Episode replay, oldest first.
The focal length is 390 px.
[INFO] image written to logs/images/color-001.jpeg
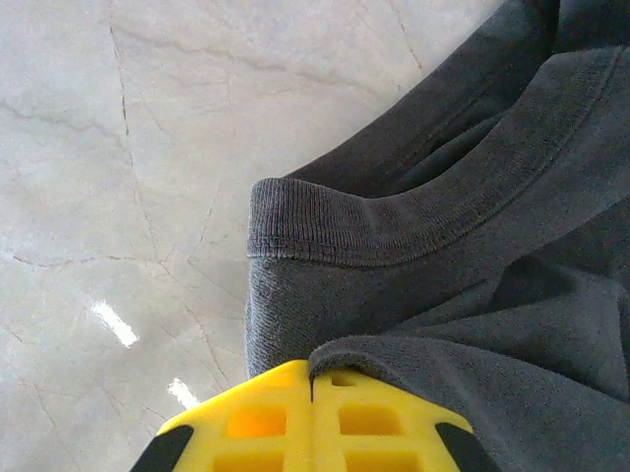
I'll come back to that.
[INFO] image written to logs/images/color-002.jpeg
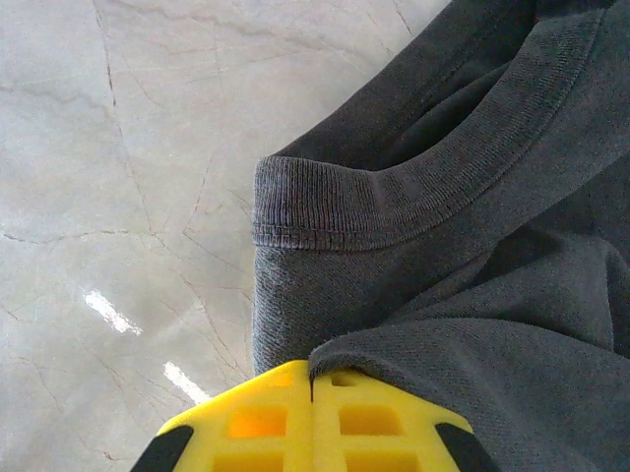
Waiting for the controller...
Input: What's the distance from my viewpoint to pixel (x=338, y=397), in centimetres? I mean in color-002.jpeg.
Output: 7 cm.
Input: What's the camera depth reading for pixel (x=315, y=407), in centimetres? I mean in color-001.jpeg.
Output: 7 cm.
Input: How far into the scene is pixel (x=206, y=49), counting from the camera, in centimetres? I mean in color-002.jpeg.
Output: 18 cm.
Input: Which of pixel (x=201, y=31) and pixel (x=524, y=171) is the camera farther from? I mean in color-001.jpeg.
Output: Pixel (x=201, y=31).
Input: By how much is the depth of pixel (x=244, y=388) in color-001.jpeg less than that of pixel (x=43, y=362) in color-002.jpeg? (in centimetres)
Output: 10 cm.
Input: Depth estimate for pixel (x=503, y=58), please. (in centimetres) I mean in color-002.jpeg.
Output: 19 cm.
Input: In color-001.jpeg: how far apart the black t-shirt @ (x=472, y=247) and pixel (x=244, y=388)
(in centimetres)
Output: 11 cm.
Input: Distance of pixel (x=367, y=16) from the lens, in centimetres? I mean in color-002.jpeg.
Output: 18 cm.
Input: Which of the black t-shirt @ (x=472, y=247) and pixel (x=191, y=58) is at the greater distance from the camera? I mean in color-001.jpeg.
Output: Pixel (x=191, y=58).
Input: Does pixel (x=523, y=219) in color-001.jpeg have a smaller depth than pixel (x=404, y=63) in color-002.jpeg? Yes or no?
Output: Yes.
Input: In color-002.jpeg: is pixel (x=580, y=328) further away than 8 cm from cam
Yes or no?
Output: Yes.
